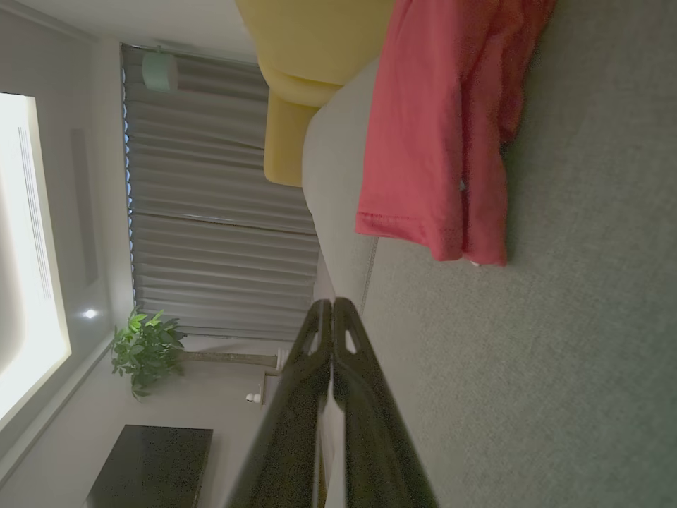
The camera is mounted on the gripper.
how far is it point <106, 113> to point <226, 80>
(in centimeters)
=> 114 centimetres
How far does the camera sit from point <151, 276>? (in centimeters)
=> 380 centimetres
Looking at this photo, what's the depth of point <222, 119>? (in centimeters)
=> 343 centimetres
